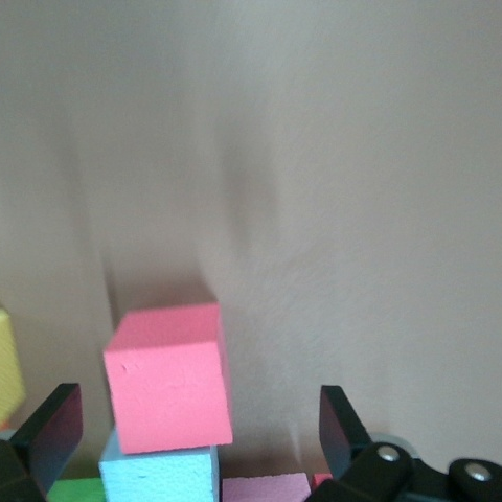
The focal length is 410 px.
Hey, is the light blue block near (179,475) within 0.2 metres of your fingertips right now?
=> yes
Hey, is the pale pink block near (289,486) within 0.2 metres of your fingertips right now?
=> yes
